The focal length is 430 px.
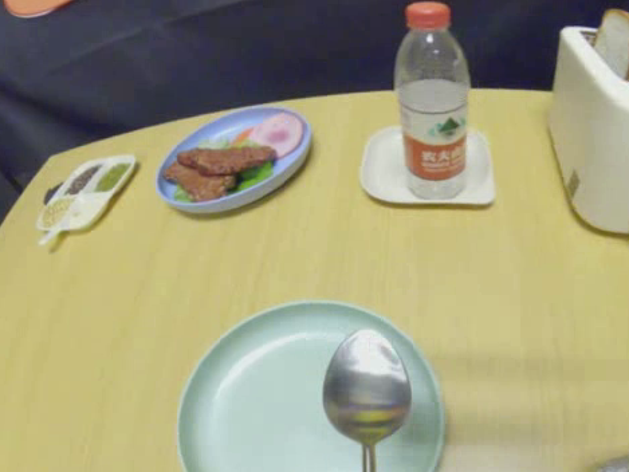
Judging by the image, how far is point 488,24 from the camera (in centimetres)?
57.3

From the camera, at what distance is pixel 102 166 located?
2.091 feet

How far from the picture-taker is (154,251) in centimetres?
48.0

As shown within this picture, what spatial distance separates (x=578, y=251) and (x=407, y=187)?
0.19m

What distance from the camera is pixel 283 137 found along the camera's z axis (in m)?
0.55

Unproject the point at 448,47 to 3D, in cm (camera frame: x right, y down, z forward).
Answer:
(9.4, -17.4, 29.6)

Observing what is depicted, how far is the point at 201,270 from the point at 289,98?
452mm

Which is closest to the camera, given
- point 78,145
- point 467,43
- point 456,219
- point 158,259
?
point 456,219

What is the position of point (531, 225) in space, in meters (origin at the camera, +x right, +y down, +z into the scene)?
(0.209, -0.018, 0.386)

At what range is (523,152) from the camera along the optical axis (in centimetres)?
46.6

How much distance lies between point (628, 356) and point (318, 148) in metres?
0.44

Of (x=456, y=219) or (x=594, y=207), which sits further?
(x=456, y=219)

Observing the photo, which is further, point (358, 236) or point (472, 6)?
point (472, 6)

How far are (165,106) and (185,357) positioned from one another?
618mm

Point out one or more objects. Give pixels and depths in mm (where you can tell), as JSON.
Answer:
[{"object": "metal spoon", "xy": [366, 397]}, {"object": "water bottle", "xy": [432, 102]}, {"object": "pale green plate", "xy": [250, 427], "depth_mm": 301}, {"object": "small white sauce dish", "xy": [86, 191], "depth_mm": 597}]

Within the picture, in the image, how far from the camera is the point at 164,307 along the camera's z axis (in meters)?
0.42

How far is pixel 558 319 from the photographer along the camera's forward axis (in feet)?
1.02

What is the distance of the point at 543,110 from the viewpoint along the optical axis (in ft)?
1.71
